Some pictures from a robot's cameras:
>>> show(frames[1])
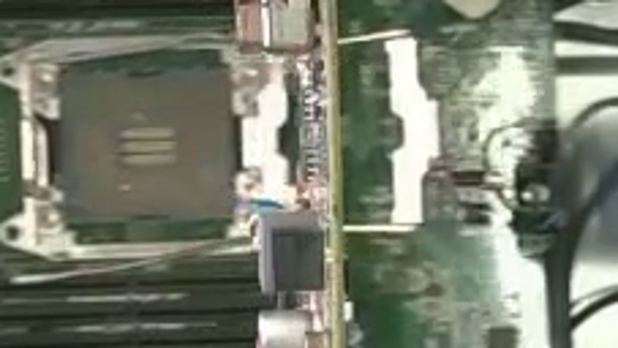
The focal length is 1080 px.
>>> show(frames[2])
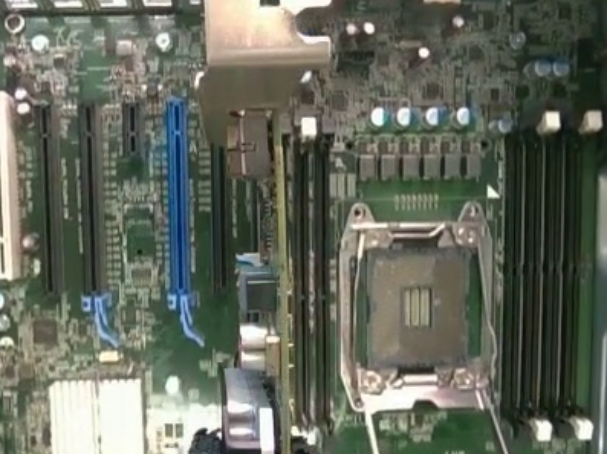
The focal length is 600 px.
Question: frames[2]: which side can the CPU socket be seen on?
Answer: Right

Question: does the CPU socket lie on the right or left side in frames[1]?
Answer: Left

